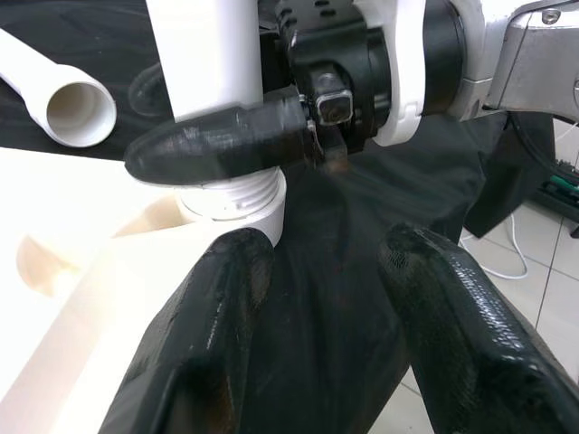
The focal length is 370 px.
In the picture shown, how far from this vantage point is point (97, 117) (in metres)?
0.240

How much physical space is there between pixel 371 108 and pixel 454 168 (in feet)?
0.485

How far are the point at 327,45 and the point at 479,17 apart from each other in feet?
0.169

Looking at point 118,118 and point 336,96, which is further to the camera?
point 118,118

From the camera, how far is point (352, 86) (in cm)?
12.3

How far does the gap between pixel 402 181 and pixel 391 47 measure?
127 mm

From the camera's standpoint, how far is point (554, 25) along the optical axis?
11.8 cm

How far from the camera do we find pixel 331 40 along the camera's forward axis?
12.1 cm

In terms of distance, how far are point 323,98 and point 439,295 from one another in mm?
73

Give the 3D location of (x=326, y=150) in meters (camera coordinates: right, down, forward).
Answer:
(0.011, -0.021, 0.127)

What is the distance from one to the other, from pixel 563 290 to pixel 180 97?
111.8cm

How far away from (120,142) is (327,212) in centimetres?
14.8

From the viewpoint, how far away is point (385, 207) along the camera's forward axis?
22.0 cm

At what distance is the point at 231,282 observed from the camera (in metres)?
0.070

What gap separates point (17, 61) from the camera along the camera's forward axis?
243 millimetres

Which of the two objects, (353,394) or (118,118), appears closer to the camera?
(353,394)

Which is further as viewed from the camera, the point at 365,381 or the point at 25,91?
the point at 25,91

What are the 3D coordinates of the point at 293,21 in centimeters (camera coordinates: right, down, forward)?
(0.0, -6.6, 12.6)

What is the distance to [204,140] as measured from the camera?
0.401 feet

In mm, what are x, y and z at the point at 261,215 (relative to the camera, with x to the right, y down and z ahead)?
(-15, 2, 170)

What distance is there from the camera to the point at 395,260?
8.8 centimetres
